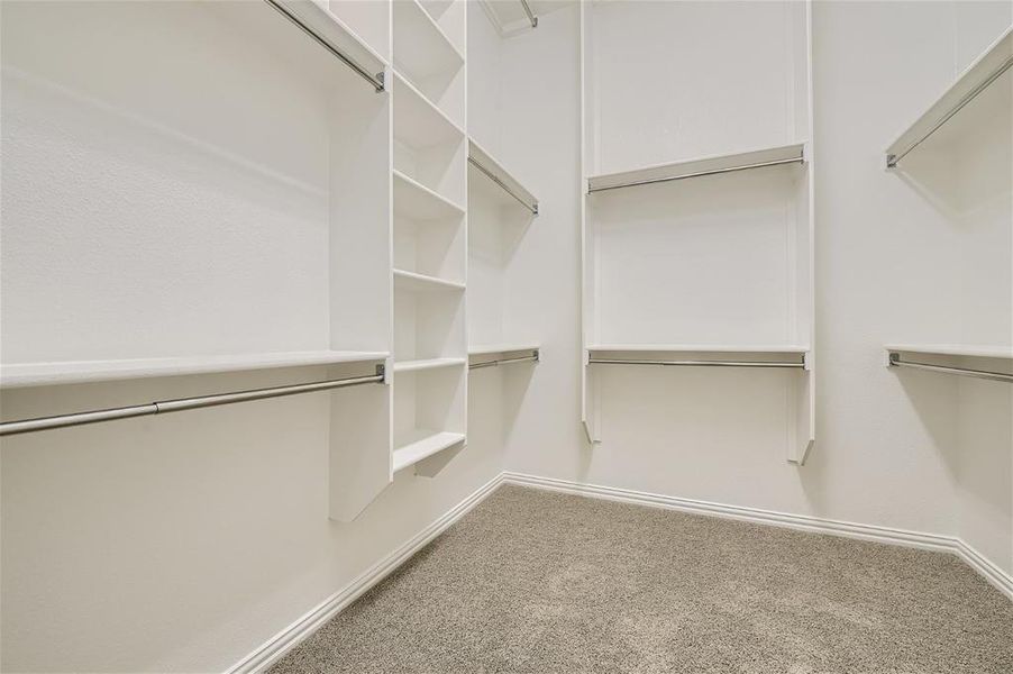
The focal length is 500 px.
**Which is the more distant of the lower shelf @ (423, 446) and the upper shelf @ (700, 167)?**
The upper shelf

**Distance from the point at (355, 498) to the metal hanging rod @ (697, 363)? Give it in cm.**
187.9 cm

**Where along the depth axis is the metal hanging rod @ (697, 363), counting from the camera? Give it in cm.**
274.1 cm

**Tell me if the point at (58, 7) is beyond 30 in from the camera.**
Yes

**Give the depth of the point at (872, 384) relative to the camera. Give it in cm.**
268.3 cm

